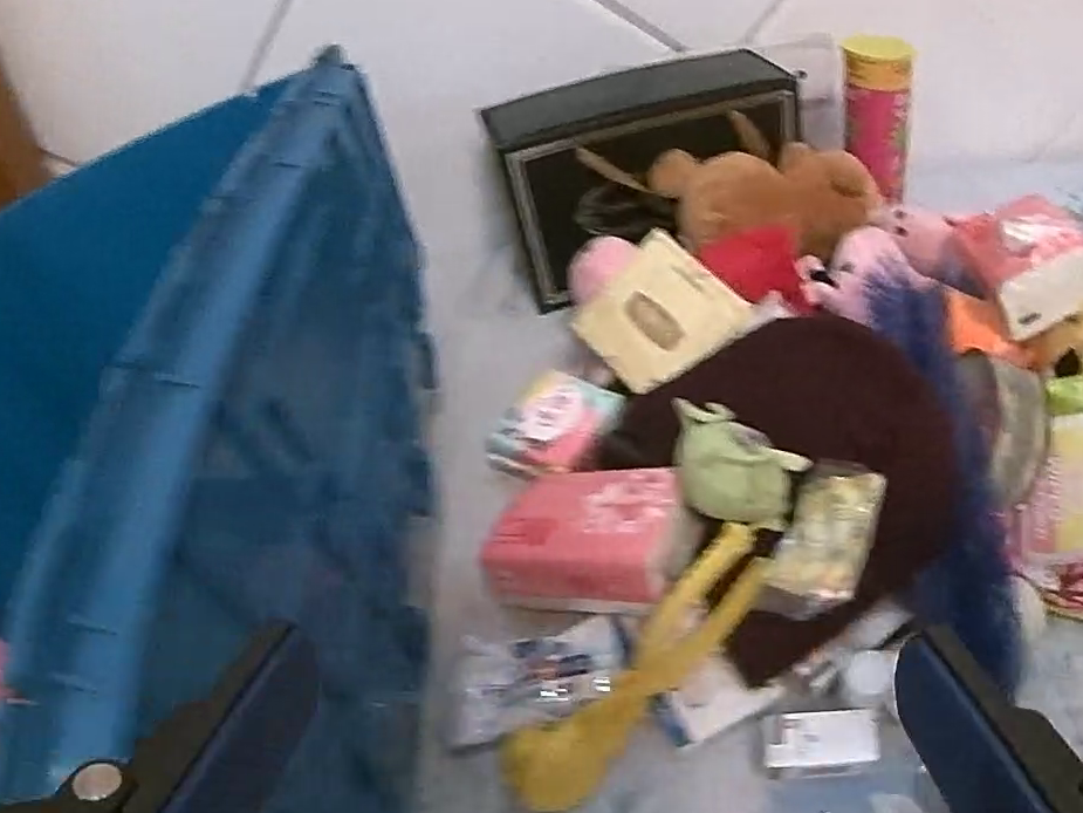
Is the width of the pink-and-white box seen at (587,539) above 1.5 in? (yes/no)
Yes
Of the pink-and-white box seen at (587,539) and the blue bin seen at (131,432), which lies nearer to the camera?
The blue bin
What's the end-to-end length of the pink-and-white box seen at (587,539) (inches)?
About 5.0 in
